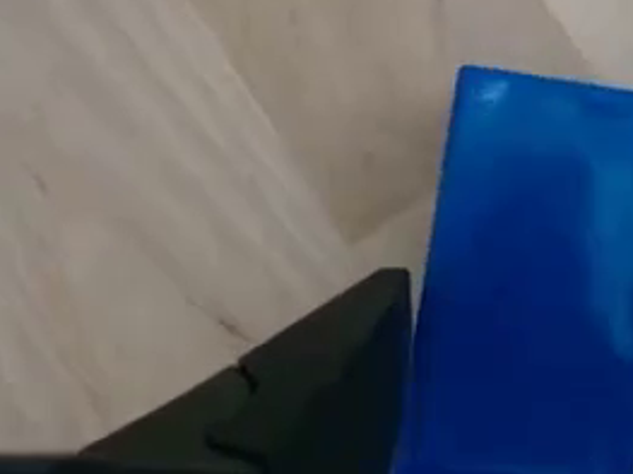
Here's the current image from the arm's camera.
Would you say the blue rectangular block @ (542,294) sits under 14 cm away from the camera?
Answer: Yes
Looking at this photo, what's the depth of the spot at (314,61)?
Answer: 12.8 cm
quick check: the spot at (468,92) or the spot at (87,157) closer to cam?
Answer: The spot at (468,92)
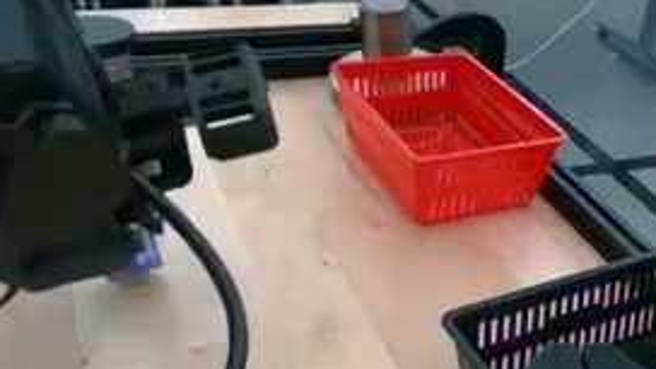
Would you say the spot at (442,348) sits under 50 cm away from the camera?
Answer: Yes
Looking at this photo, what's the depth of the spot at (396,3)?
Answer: 61.4 cm
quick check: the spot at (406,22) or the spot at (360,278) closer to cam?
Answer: The spot at (360,278)
